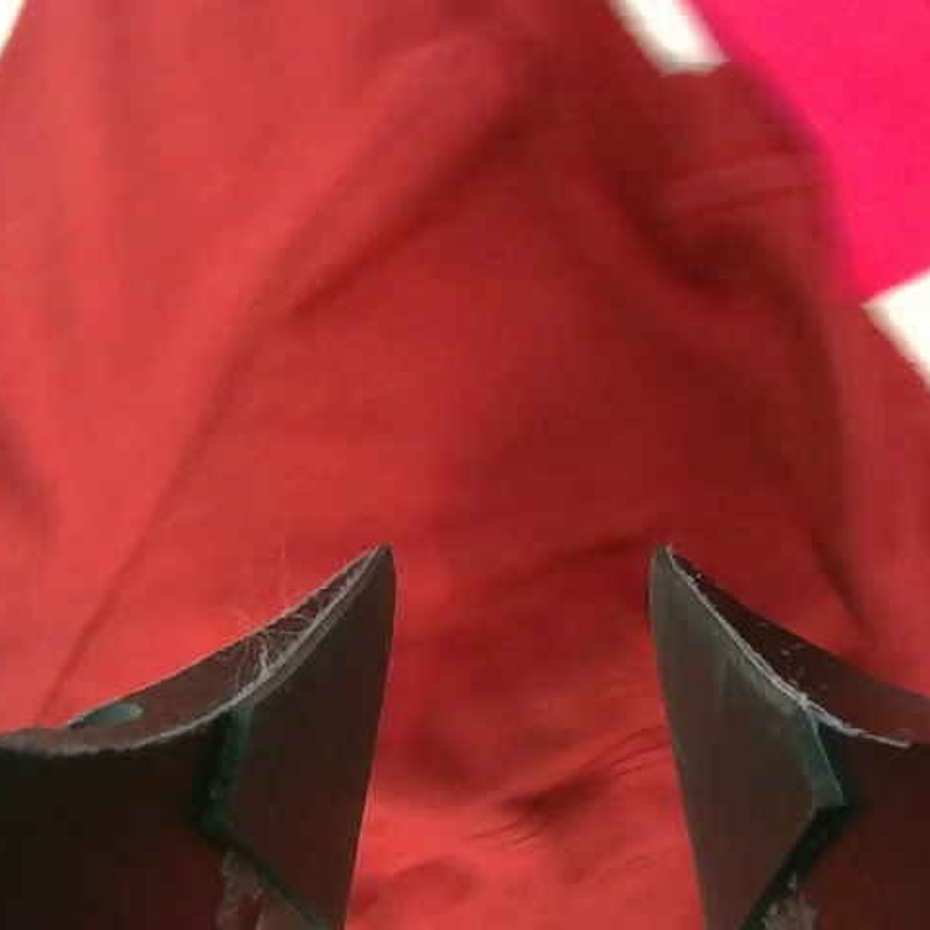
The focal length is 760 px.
Query: Gripper aimed at the red cloth at 297,281, within 0.03 m? Write 1 for yes and 0 for no.
Result: 0
Query: Along the line the hand is pointing, how far ahead of the fingertips does the red cloth at 297,281 lie? Tell me briefly.
Result: That'd be 0.062 m.
